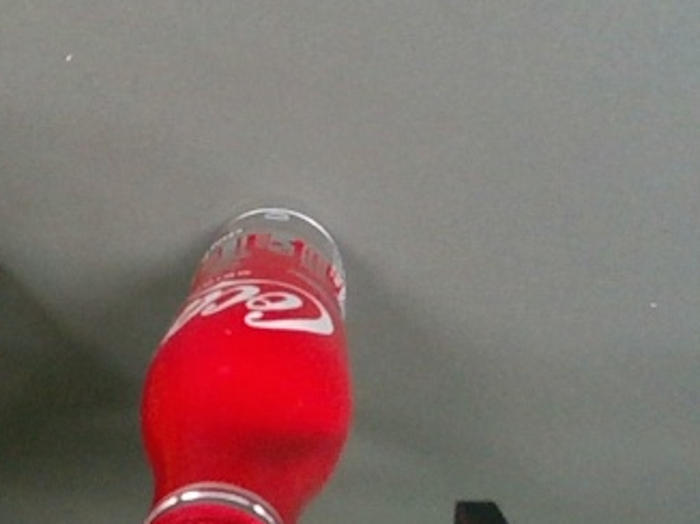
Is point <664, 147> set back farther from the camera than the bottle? Yes.
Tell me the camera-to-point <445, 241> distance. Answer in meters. ~0.306 meters.
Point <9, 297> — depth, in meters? ~0.304 meters.
